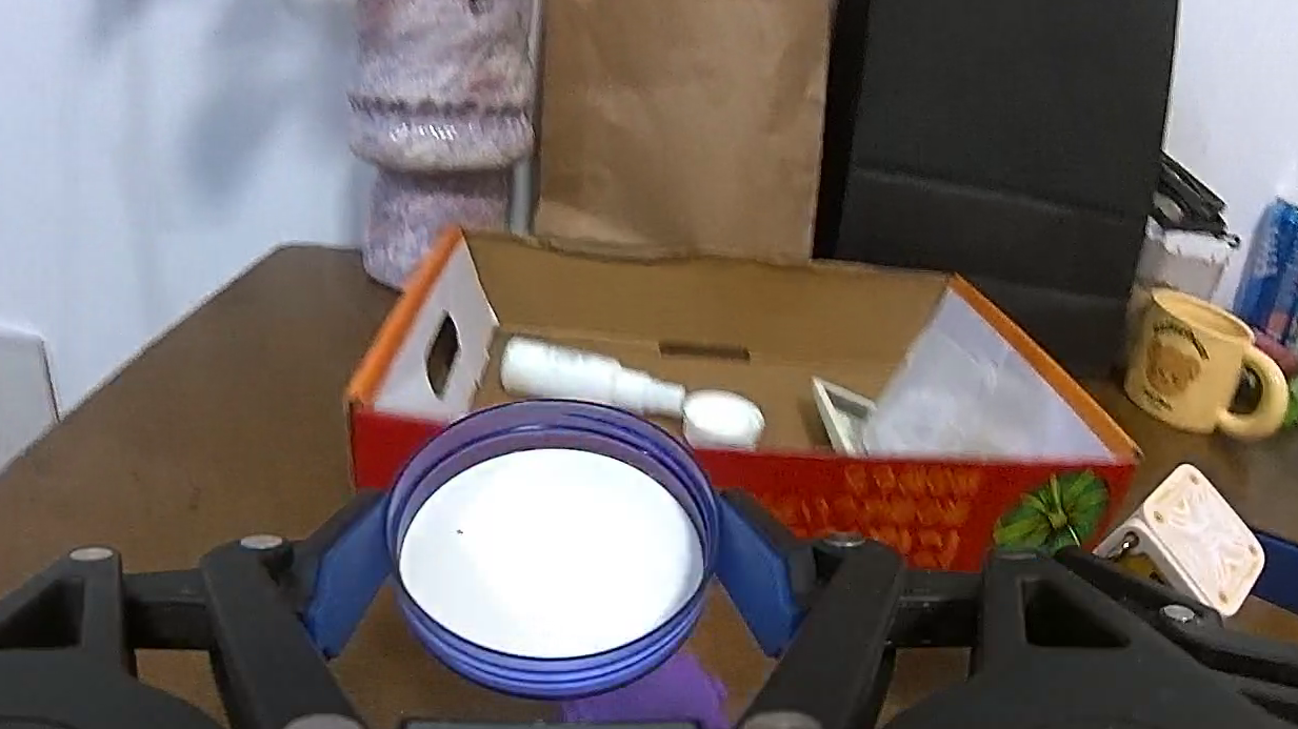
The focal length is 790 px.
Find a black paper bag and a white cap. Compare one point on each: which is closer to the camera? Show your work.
Black paper bag: at (1001, 55), depth ≈ 45.3 cm
White cap: at (715, 416), depth ≈ 39.8 cm
Compare the depths: 39.8 < 45.3
Closer: white cap
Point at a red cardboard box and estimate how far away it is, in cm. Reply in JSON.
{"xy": [756, 329], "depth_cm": 49.6}
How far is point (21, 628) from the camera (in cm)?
7.2
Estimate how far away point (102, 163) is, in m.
0.680
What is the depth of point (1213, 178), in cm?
55.1
